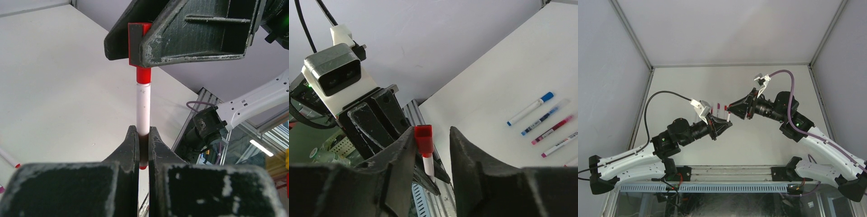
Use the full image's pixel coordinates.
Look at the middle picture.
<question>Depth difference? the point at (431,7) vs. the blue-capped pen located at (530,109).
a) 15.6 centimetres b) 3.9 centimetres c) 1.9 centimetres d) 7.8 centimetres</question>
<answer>a</answer>
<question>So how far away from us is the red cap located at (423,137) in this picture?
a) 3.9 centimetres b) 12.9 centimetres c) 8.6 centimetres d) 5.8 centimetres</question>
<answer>b</answer>
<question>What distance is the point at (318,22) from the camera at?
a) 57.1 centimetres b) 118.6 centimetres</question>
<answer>a</answer>
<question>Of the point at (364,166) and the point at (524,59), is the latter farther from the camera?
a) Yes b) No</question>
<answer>a</answer>
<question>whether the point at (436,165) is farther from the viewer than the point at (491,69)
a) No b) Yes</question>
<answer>a</answer>
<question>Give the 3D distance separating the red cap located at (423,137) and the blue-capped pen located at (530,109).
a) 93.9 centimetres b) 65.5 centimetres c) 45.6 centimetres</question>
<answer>c</answer>
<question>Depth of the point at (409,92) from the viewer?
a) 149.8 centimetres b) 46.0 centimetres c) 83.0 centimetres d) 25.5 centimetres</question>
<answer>c</answer>
